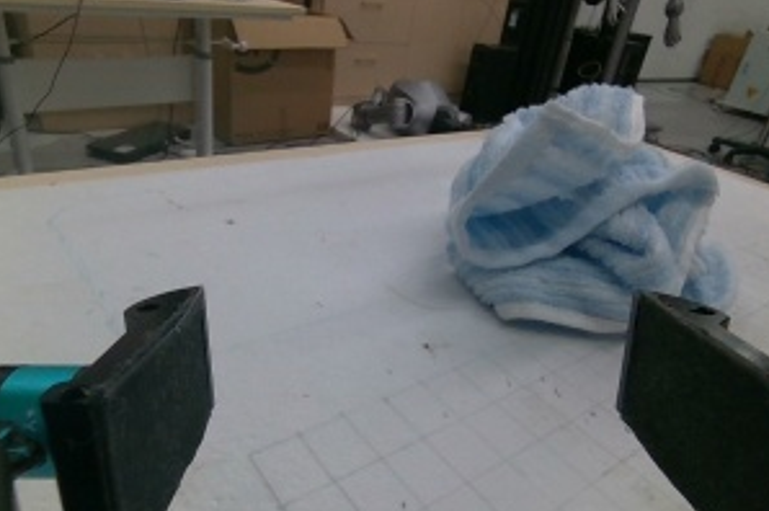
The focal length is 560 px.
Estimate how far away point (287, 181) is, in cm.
41.2
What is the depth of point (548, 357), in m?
0.261
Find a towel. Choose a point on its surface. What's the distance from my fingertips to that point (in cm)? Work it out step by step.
Where the fingertips would meet: pixel (409, 331), depth: about 11.4 cm
Towel: pixel (576, 223), depth: about 27.0 cm
Forward = object depth - fingertip depth = 27.0 - 11.4 = 15.6 cm
Right of the fingertips: about 9.4 cm
Down from the fingertips: about -4.2 cm
Distance = sqrt(forward^2 + right^2 + down^2) = sqrt(15.6^2 + 9.4^2 + (-4.2)^2) = 18.7 cm
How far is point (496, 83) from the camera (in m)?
2.738
